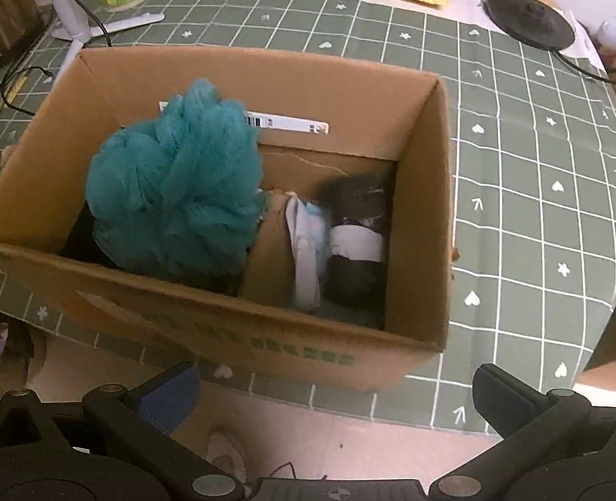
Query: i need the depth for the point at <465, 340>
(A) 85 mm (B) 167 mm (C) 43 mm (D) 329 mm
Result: D
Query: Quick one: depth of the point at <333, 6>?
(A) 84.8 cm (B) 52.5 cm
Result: B
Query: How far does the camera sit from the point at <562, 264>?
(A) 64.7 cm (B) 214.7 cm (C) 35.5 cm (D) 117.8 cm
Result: C
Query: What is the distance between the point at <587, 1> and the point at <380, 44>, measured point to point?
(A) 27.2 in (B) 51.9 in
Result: A
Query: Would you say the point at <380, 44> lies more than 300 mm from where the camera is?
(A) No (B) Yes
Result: B
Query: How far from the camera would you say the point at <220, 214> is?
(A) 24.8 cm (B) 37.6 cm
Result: A
